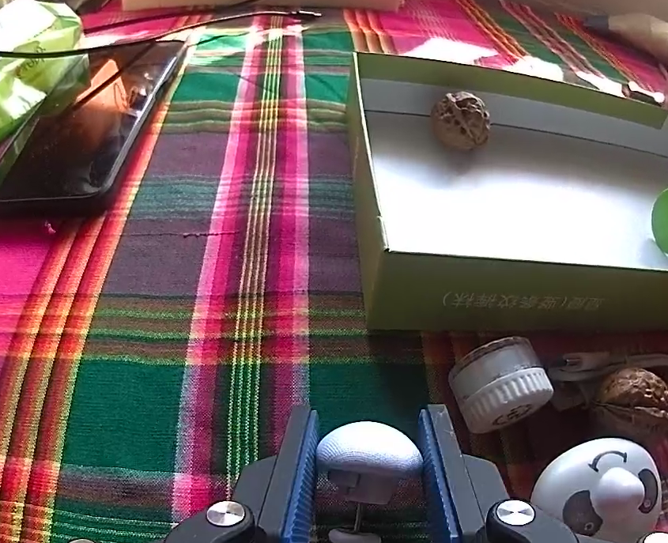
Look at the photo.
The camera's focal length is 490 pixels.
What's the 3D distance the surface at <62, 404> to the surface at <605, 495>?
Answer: Approximately 0.158 metres.
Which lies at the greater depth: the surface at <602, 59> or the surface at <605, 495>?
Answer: It's the surface at <602, 59>.
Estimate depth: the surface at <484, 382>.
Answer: About 0.124 metres.
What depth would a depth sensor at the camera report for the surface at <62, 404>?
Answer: Its depth is about 0.131 metres.
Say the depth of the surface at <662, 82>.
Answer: Looks like 0.397 metres.
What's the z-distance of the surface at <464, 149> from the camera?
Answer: I'd estimate 0.225 metres.
